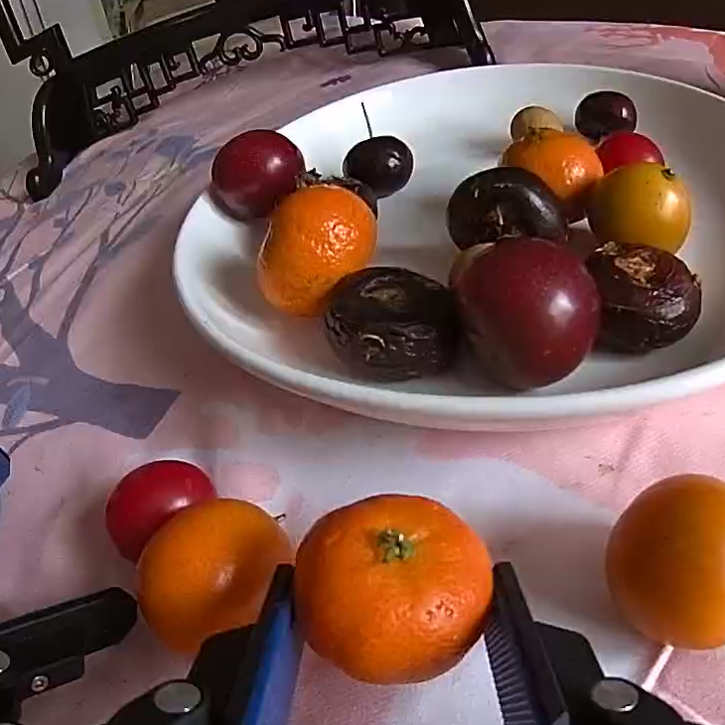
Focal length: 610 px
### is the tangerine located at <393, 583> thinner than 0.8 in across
no

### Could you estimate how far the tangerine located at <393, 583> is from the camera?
about 3.9 in

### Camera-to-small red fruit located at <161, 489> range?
about 6.1 in

